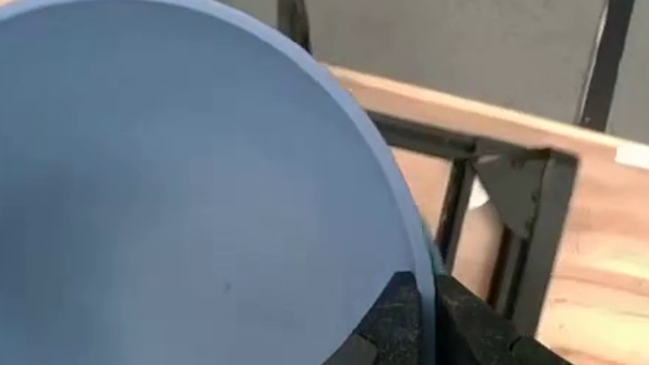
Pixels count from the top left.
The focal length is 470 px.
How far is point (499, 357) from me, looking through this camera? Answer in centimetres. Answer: The camera is 6.3 cm from point (499, 357).
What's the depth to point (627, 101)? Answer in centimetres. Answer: I'd say 105.7 cm.
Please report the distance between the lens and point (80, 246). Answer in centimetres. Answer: Depth: 15.2 cm.
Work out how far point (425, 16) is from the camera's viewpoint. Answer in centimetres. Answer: Looks like 111.1 cm.
